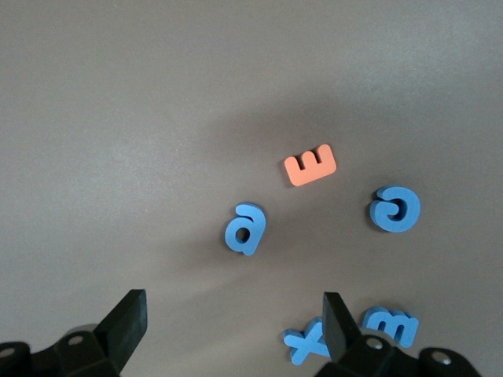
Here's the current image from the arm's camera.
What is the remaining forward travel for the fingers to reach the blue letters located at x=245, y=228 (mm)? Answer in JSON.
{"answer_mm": 53}
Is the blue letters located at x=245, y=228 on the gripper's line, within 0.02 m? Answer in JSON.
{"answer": false}
